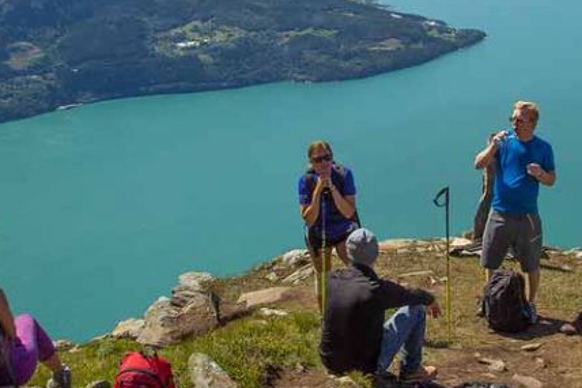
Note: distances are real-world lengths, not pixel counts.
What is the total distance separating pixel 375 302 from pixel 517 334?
393 centimetres

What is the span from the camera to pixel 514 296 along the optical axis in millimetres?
11878

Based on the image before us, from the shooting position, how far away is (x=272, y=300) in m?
15.2

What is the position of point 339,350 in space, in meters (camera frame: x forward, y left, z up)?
(9.27, -0.54, -1.73)

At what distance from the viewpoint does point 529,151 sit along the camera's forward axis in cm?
1122

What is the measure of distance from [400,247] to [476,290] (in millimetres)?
4520

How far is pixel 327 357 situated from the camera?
9439 millimetres

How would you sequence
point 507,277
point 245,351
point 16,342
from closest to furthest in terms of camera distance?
point 16,342 → point 245,351 → point 507,277

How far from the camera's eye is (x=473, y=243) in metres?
17.6

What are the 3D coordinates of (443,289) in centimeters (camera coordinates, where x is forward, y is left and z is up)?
(1501, -279, -174)

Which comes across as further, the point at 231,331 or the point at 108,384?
the point at 231,331

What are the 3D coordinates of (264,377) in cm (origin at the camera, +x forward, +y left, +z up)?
(959, 29, -208)

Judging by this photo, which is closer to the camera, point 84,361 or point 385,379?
point 385,379

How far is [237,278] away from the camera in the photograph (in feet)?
62.1

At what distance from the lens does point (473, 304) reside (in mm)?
13700

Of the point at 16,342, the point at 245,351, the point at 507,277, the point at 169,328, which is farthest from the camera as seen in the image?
the point at 169,328

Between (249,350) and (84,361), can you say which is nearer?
(249,350)

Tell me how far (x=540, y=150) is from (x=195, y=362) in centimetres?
543

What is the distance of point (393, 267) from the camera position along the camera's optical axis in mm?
17125

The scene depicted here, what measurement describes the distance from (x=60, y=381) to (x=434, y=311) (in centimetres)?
407

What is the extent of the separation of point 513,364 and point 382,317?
2642mm

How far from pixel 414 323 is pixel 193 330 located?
528 centimetres

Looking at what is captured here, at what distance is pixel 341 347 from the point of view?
30.3 feet
